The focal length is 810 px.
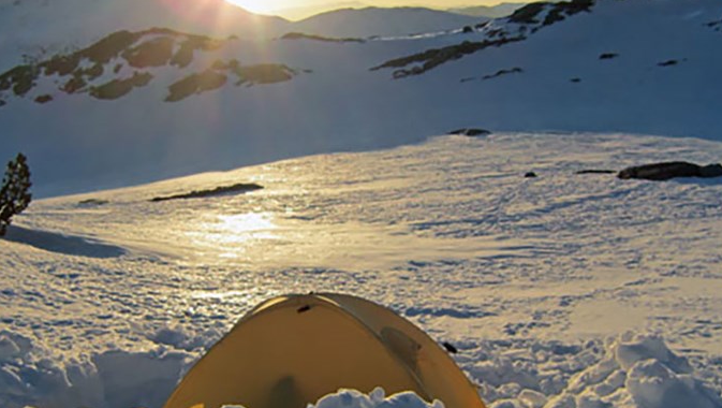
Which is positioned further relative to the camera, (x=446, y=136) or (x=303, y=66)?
(x=303, y=66)

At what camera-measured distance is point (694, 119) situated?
104 ft

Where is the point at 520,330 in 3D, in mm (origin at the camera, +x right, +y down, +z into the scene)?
(1544, 1217, 7798)

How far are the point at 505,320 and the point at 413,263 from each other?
3.43 m

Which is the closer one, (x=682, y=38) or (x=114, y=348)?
(x=114, y=348)

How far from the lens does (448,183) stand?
20.7 meters

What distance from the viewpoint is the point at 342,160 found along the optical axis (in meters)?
27.8

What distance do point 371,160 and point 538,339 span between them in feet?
65.4

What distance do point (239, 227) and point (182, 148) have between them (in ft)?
69.8

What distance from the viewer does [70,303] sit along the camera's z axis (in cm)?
851

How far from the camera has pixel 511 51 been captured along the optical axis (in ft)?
158

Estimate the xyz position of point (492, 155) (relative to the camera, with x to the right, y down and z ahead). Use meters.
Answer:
(4.16, -1.53, 25.58)

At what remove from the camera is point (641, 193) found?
16325 mm

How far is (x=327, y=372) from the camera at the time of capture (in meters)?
4.79

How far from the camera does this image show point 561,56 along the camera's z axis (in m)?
45.3

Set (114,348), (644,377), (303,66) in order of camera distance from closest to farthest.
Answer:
(644,377)
(114,348)
(303,66)

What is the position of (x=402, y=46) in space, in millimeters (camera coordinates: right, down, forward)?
(3036, -11334, 58811)

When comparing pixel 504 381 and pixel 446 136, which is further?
pixel 446 136

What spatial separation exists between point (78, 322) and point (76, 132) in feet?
116

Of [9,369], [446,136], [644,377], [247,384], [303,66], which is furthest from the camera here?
[303,66]

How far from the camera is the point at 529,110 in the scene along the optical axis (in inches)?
1451

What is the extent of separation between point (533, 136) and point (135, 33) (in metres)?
34.0

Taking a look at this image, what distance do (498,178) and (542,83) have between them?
2184 cm
